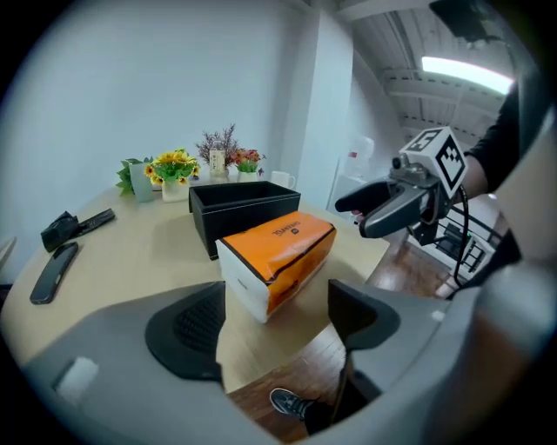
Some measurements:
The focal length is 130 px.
depth reading for the surface at x=288, y=108:
35.2 in
straight-line distance the surface at x=288, y=108 to the surface at x=170, y=222:
46.6 in
straight-line distance the surface at x=351, y=158 to the surface at x=270, y=217:
58.1 in
spatial distance the surface at x=282, y=167 to the surface at x=365, y=233:
43.6 in
